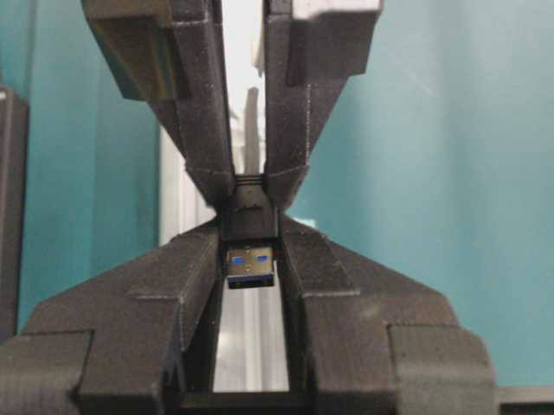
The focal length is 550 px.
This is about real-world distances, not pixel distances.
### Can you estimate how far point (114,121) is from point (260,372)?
162 millimetres

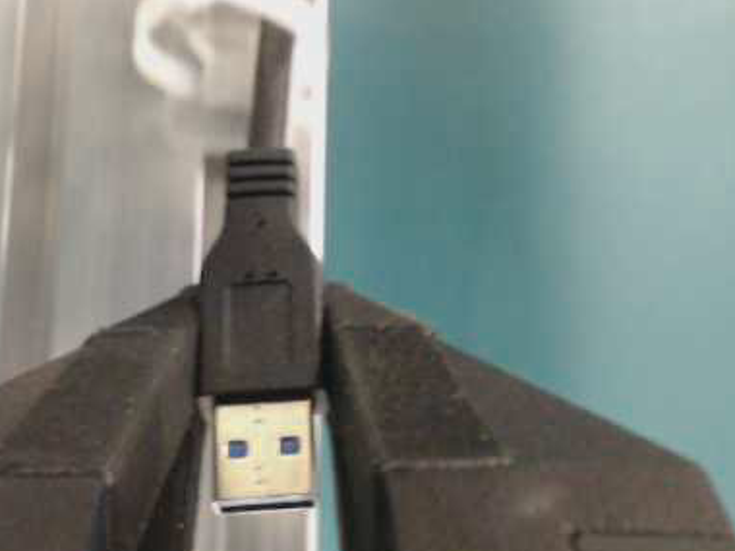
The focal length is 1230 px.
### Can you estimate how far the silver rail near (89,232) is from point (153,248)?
10 millimetres

